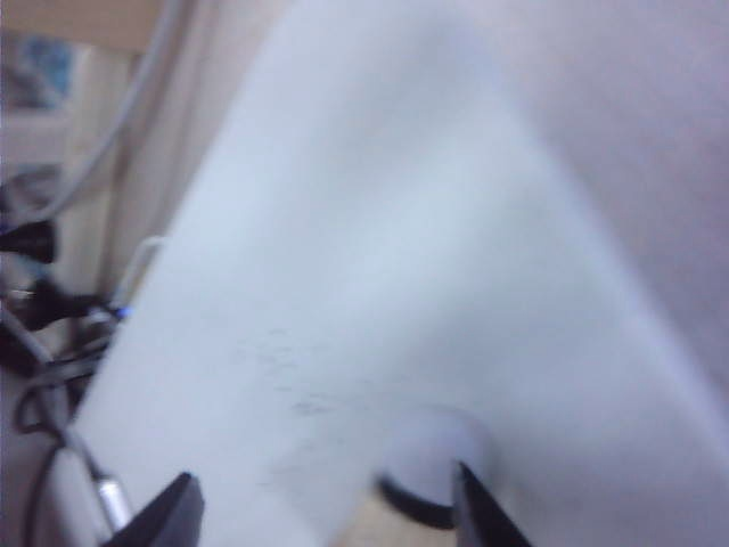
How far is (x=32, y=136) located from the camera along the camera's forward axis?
1.045ft

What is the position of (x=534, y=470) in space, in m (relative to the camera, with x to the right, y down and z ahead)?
(0.040, 0.049, 0.130)

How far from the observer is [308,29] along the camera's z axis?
0.156 meters

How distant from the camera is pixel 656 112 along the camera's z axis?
151 mm

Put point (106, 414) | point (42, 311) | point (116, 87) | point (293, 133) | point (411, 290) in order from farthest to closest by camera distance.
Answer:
point (42, 311)
point (116, 87)
point (106, 414)
point (293, 133)
point (411, 290)

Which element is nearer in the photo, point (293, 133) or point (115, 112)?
point (293, 133)

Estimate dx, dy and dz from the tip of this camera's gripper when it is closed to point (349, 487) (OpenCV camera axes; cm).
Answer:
(0.1, 3.4, 8.1)

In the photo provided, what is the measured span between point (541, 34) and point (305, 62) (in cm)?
7.7

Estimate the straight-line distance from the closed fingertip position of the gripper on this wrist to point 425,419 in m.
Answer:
0.060

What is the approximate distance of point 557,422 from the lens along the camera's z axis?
0.124 m

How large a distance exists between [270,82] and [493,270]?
0.320ft

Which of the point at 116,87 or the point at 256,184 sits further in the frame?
the point at 116,87

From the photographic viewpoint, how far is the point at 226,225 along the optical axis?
198mm

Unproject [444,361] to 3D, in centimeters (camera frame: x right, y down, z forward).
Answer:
(1.9, 2.4, 14.3)

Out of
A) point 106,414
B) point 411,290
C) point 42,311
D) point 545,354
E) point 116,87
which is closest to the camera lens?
point 545,354

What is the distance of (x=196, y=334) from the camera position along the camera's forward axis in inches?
8.80

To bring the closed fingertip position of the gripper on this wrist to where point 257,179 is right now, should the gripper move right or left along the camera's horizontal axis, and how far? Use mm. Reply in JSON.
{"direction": "left", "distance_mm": 32}

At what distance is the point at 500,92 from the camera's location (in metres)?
0.122

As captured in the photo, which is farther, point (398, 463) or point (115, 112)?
point (115, 112)

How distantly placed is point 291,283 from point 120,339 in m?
0.144

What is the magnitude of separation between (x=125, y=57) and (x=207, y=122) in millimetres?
78

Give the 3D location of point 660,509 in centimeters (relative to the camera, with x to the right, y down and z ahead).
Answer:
(6.2, 5.1, 11.2)

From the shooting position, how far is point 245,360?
20.3 centimetres

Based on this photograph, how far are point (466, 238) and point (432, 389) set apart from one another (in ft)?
0.147

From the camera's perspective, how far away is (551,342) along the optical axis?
12.2 cm

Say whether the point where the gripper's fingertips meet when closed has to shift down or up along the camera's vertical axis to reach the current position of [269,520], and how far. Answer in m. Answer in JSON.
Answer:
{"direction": "down", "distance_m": 0.061}
